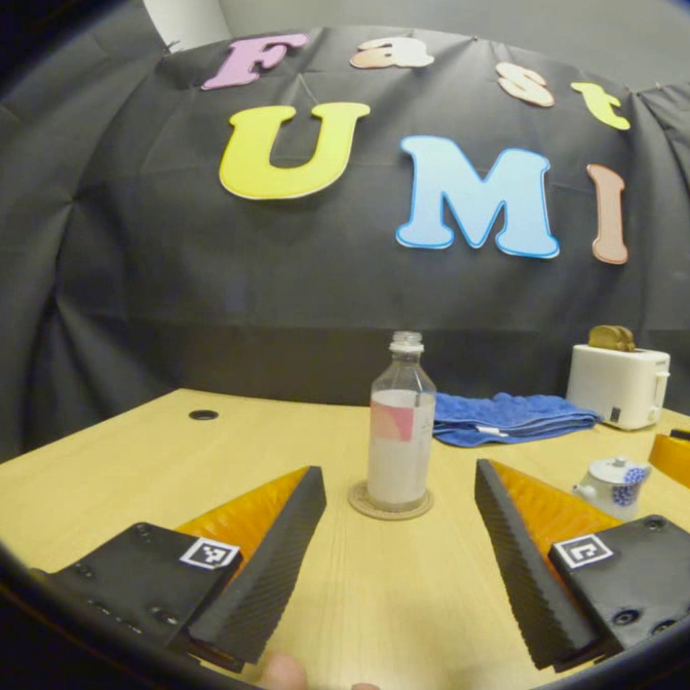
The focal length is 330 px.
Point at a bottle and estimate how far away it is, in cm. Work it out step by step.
Position in the image: (404, 390)
Opposite edges: (370, 419), (432, 422)
Span in the image = sqrt((432 - 370)^2 + (422 - 419)^2) = 62 px
Actual span: about 5.8 cm
Distance = focal length * actual span / span in the image = 330 * 5.8 / 62 = 30.9 cm
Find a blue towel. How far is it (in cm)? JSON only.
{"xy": [508, 419], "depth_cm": 54.9}
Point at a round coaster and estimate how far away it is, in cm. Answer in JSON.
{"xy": [357, 496], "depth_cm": 31.9}
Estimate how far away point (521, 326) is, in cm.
69.9
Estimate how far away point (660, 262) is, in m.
0.736
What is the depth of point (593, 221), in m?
0.710
